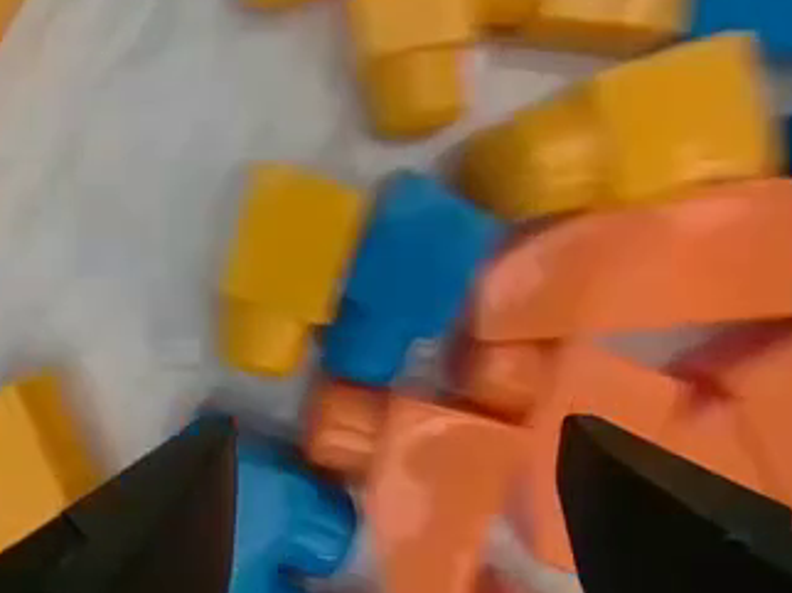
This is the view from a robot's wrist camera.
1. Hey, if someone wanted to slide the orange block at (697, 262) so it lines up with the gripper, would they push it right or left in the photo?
left
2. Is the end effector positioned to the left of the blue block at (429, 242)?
yes
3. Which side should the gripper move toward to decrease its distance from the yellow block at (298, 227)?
left
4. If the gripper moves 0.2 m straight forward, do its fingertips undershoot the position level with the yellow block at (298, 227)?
no
